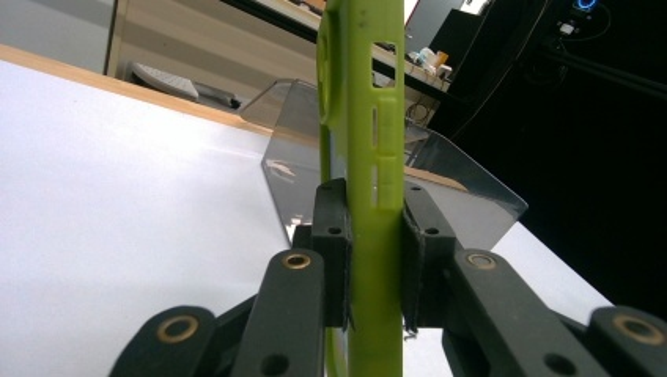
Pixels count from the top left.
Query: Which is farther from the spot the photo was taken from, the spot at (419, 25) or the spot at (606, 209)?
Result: spot at (419, 25)
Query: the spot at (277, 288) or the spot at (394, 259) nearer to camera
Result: spot at (277, 288)
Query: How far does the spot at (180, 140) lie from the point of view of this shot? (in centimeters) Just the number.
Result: 34.3
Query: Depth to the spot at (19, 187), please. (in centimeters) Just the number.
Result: 21.0
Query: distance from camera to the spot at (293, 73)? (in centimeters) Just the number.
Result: 149.2
